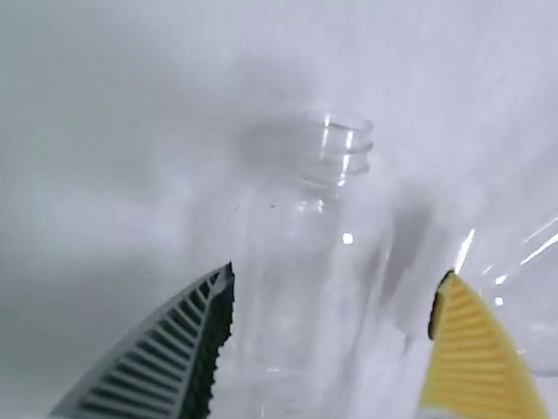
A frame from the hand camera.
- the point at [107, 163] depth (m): 0.141
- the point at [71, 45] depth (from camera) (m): 0.127
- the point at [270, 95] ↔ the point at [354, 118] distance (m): 0.027
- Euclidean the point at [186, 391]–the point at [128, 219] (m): 0.080
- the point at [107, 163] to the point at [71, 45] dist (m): 0.036
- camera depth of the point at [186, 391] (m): 0.083
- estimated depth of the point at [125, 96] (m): 0.133
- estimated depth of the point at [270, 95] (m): 0.134
